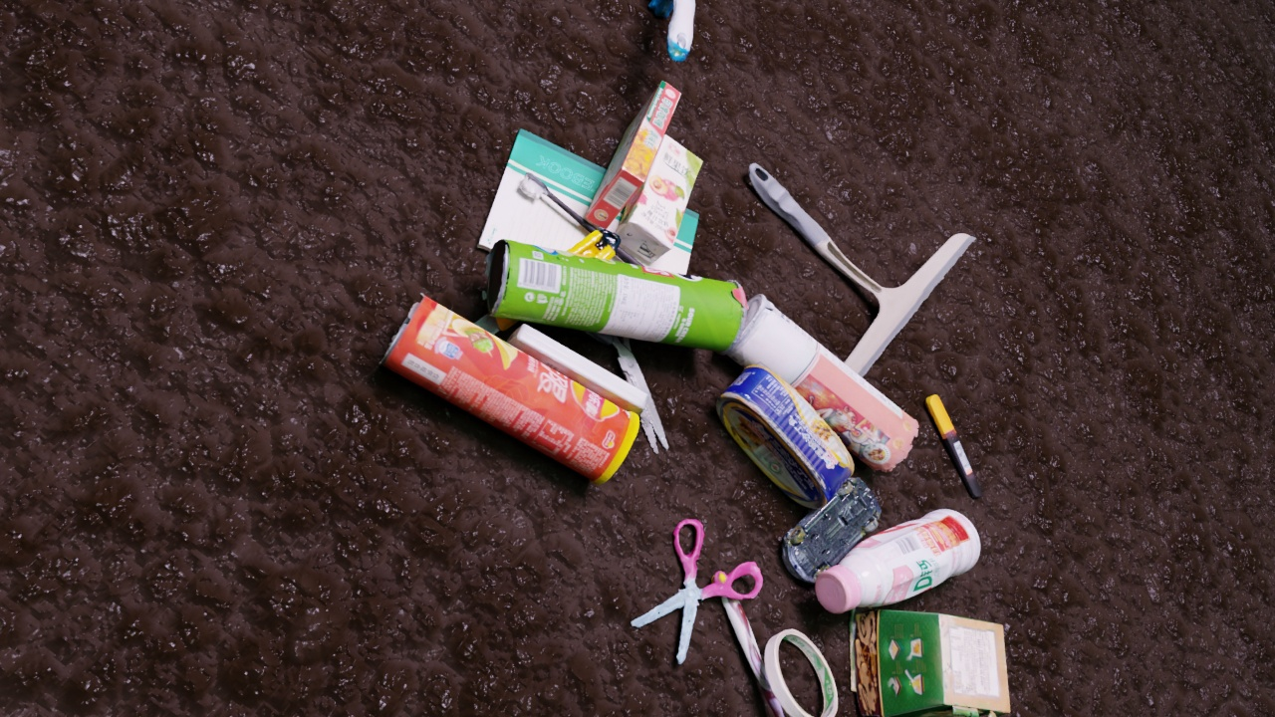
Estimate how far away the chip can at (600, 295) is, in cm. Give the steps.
Opposite edges: (487, 276), (743, 320)
True size across the view ≈ 23.4 cm
Size in the image = sqrt((743 - 487)^2 + (320 - 276)^2) = 260 px
Focal length ≈ 910 px
Distance from the camera = focal length * true size / size in the image = 910 * 23.4 / 260 = 81.9 cm
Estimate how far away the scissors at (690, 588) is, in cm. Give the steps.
Opposite edges: (754, 562), (677, 663)
True size across the view ≈ 11.4 cm
Size in the image = sqrt((754 - 677)^2 + (663 - 562)^2) = 127 px
Distance from the camera = focal length * true size / size in the image = 910 * 11.4 / 127 = 81.7 cm
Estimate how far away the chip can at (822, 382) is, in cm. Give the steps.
Opposite edges: (741, 323), (908, 454)
True size across the view ≈ 21.6 cm
Size in the image = sqrt((908 - 741)^2 + (454 - 323)^2) = 212 px
Distance from the camera = focal length * true size / size in the image = 910 * 21.6 / 212 = 92.7 cm
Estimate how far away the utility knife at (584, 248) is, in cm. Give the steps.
Opposite edges: (491, 317), (615, 235)
True size across the view ≈ 13.7 cm
Size in the image = sqrt((615 - 491)^2 + (317 - 235)^2) = 149 px
Distance from the camera = focal length * true size / size in the image = 910 * 13.7 / 149 = 83.7 cm
